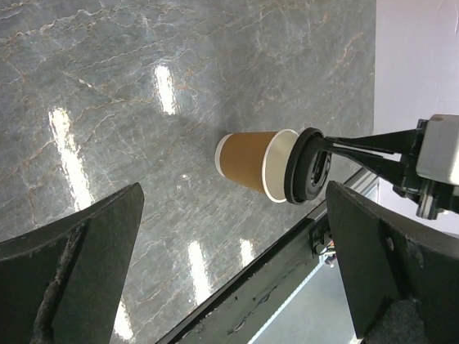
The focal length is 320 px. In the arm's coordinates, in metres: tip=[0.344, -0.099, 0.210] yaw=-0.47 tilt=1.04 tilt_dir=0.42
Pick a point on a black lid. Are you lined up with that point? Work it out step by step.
Black lid: pixel (308, 168)
Going straight down, the gripper lands at: (71, 148)
Offset right in the picture ≈ 0.178 m
Offset up in the picture ≈ -0.028 m
Picture right, in the arm's axes = (cos(yaw), sin(yaw)) = (cos(-0.47), sin(-0.47)) = (0.892, -0.453)
Picture up, in the arm's axes = (-sin(yaw), cos(yaw)) = (0.453, 0.892)
Move = offset right × picture right + offset up × picture up = 0.178 × (0.892, -0.453) + (-0.028) × (0.453, 0.892) = (0.146, -0.106) m
Target = tip + move = (0.344, -0.099) + (0.146, -0.106) = (0.490, -0.205) m
Distance to move = √(0.146² + (-0.106)²) = 0.180 m
Lined up (within 0.02 m)? 0.180 ≥ 0.02, so no
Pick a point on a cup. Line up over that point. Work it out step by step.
Cup: pixel (251, 159)
Going straight down, the gripper lands at: (71, 148)
Offset right in the picture ≈ 0.172 m
Offset up in the picture ≈ -0.026 m
Picture right, in the arm's axes = (cos(yaw), sin(yaw)) = (cos(-0.47), sin(-0.47)) = (0.892, -0.453)
Picture up, in the arm's axes = (-sin(yaw), cos(yaw)) = (0.453, 0.892)
Move = offset right × picture right + offset up × picture up = 0.172 × (0.892, -0.453) + (-0.026) × (0.453, 0.892) = (0.142, -0.101) m
Target = tip + move = (0.344, -0.099) + (0.142, -0.101) = (0.486, -0.200) m
Distance to move = √(0.142² + (-0.101)²) = 0.174 m
Lined up before the move (within 0.02 m)? 0.174 ≥ 0.02, so no
